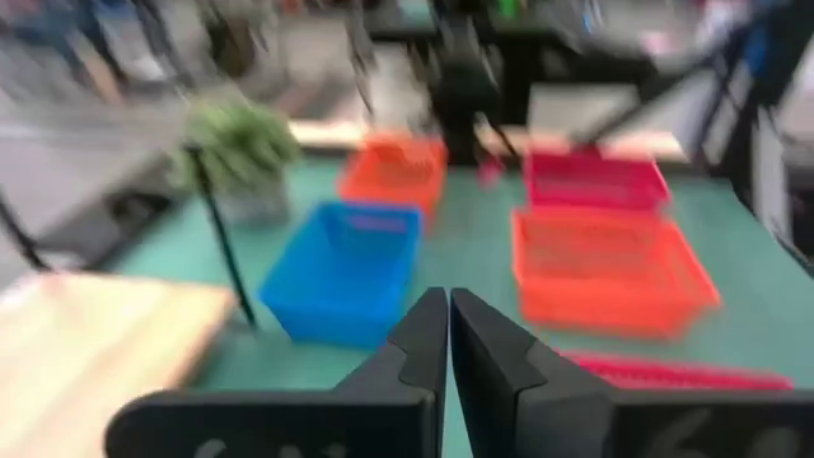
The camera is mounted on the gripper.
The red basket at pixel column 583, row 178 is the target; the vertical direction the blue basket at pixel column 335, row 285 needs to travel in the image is up.
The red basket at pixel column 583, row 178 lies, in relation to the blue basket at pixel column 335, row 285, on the right side of it in the image.
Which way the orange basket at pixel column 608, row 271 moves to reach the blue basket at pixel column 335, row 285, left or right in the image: left.
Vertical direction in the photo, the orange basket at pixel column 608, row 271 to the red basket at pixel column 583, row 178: up.
